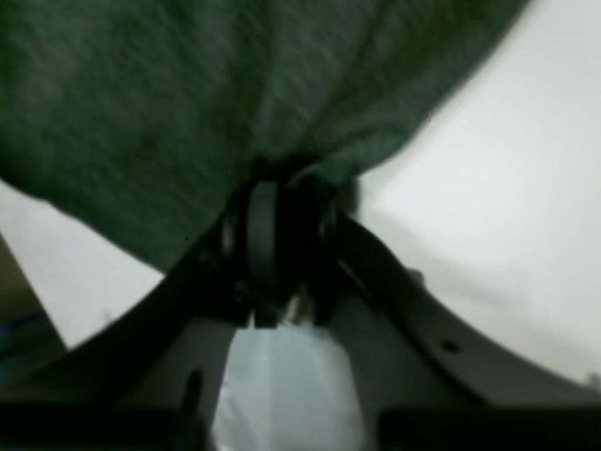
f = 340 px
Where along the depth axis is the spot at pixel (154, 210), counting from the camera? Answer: 0.133 m
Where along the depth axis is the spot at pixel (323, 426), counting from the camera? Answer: 0.129 m
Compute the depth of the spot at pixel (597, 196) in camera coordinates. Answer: 0.091 m
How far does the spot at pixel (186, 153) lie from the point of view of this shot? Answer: 0.127 m
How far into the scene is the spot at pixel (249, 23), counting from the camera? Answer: 0.111 m
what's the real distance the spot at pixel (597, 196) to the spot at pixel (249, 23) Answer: 0.115 m
